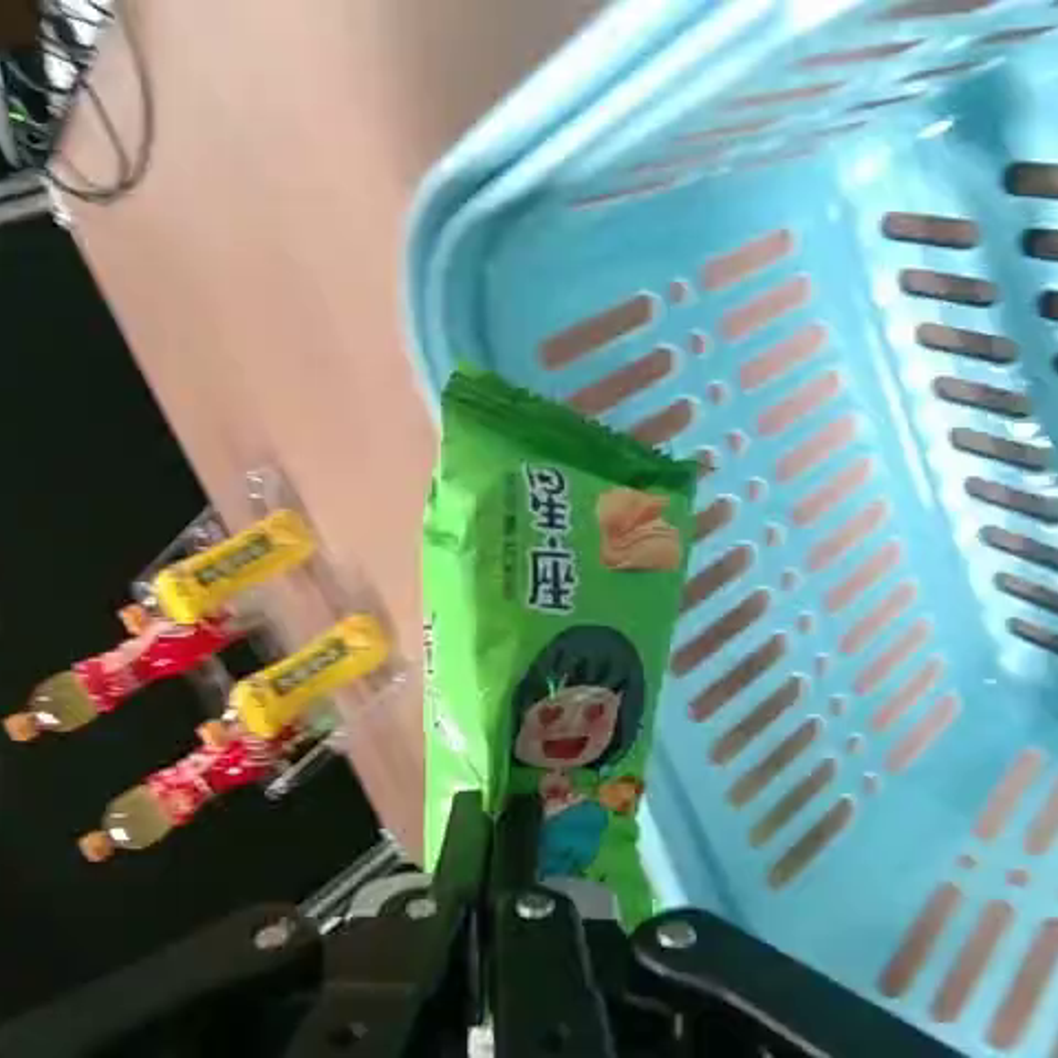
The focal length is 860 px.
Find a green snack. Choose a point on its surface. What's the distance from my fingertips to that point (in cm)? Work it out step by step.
Where the fingertips would meet: at (503, 831), depth ≈ 15.6 cm
Green snack: at (558, 523), depth ≈ 14.4 cm
Ahead = object depth - fingertip depth = 14.4 - 15.6 = -1.2 cm
Right of the fingertips ≈ 1.0 cm
Down from the fingertips ≈ -5.6 cm
Straight-line distance = sqrt(ahead^2 + right^2 + down^2) = sqrt((-1.2)^2 + 1.0^2 + (-5.6)^2) = 5.8 cm
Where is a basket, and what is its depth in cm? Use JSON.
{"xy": [907, 263], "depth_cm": 31.6}
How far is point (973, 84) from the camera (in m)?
0.268
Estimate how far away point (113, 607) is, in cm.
120.4
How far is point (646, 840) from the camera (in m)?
0.299
